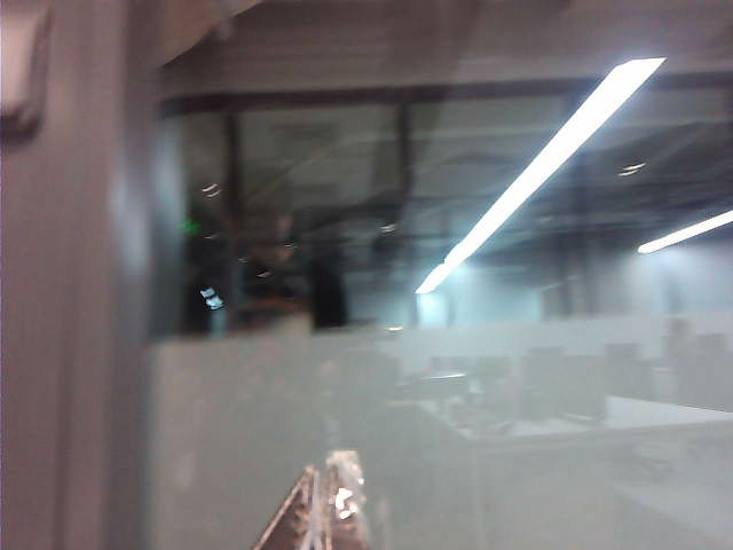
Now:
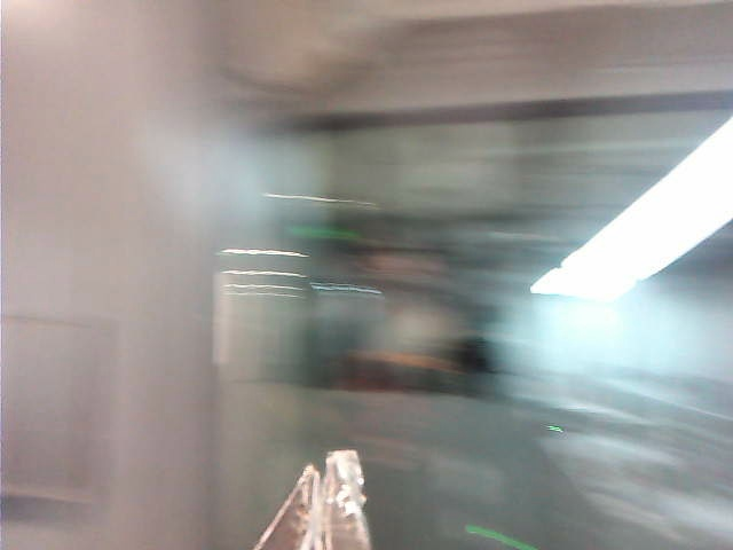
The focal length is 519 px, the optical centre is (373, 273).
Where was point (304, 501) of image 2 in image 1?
on the gripper
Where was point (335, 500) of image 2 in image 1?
on the gripper
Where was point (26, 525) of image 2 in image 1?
out of view
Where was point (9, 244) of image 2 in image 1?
out of view
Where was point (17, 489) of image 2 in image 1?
out of view
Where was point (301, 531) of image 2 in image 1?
on the gripper
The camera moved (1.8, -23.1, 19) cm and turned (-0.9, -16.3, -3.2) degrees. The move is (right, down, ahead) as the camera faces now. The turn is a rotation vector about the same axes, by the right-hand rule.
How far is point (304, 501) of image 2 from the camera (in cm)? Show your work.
Match in image 1: it moves with the camera, so can't triangulate
Depth by eye ≈ 8.4 cm
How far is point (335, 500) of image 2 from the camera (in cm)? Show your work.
Match in image 1: it moves with the camera, so can't triangulate
Depth by eye ≈ 8.5 cm
